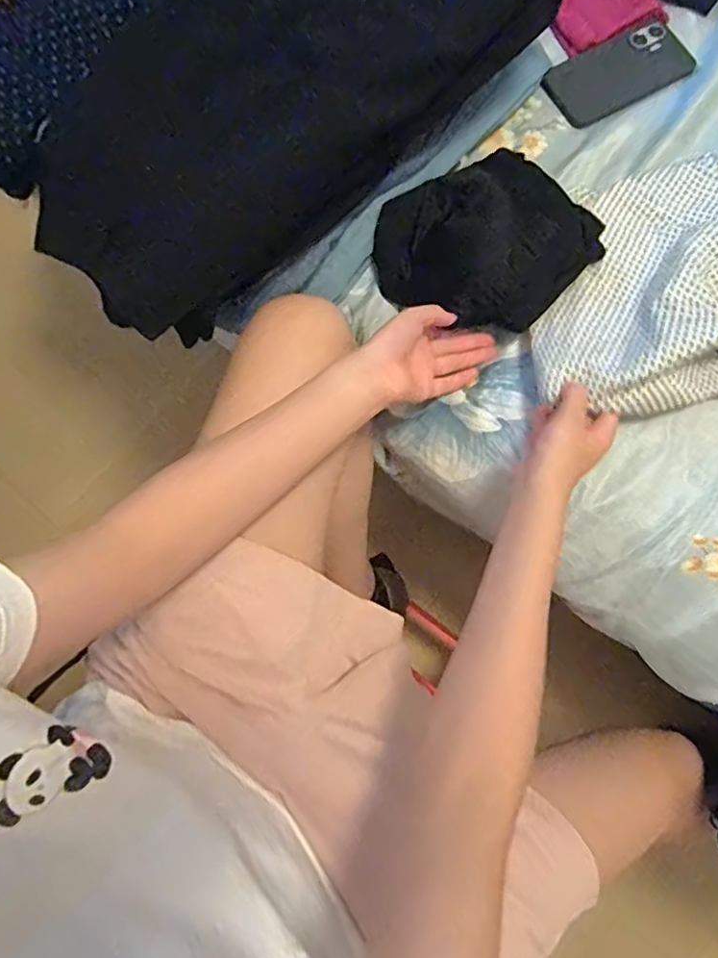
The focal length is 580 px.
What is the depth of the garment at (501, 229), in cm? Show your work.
Edges: (372, 247), (604, 247)
Real span across the view ~ 22.0 cm
Span in pixels = 604 - 372 = 232 px
Distance from the camera = focal length * real span / span in pixels = 580 * 22.0 / 232 = 55.0 cm
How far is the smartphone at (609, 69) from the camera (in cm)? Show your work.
Edges: (554, 105), (682, 43)
Real span across the view ~ 16.0 cm
Span in pixels = sqrt((682 - 554)**2 + (105 - 43)**2) = 142 px
Distance from the camera = focal length * real span / span in pixels = 580 * 16.0 / 142 = 65.4 cm
